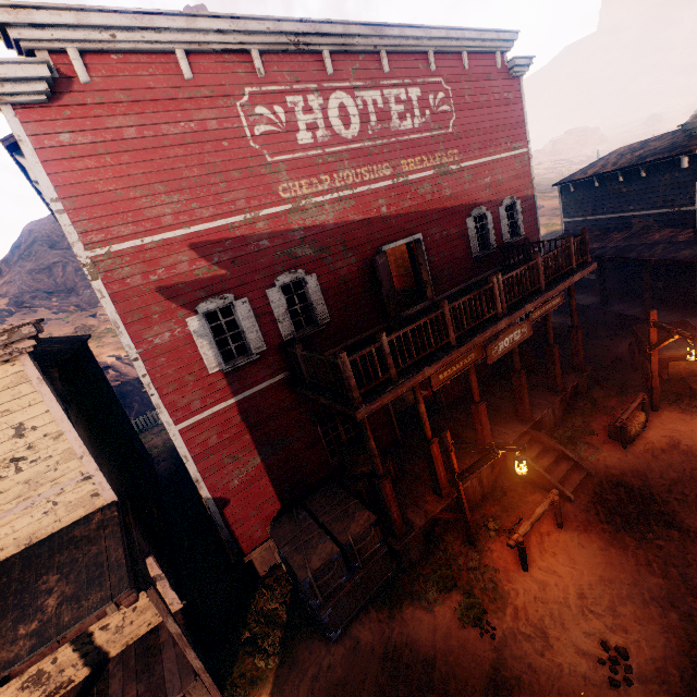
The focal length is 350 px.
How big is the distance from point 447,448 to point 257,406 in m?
4.75

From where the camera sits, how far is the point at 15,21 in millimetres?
5719

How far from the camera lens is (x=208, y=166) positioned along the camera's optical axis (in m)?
7.80

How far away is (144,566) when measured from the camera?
20.5 feet

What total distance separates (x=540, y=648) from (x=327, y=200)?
10822 millimetres

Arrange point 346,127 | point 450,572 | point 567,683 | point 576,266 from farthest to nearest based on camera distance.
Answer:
point 576,266 → point 346,127 → point 450,572 → point 567,683

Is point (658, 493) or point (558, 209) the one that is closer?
point (658, 493)

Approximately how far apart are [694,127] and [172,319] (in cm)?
1864

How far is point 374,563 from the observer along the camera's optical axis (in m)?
8.12

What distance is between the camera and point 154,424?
75.7 feet

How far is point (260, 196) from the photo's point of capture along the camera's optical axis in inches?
335

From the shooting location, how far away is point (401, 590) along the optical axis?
8141 millimetres

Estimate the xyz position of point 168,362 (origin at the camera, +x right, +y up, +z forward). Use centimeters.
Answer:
(-399, -30, 772)

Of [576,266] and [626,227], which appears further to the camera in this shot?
[626,227]

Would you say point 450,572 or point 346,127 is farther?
point 346,127

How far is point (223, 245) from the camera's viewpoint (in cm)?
812

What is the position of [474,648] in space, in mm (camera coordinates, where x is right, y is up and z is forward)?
(2421, -5774, 6707)

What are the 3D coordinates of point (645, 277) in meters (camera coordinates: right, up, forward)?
(12.45, 2.99, 14.62)

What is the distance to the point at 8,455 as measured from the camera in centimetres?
635

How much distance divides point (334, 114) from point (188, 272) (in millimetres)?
5793

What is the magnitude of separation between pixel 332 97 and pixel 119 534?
11.2 metres

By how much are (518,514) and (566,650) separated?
3089 mm

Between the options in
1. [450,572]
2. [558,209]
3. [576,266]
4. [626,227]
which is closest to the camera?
[450,572]
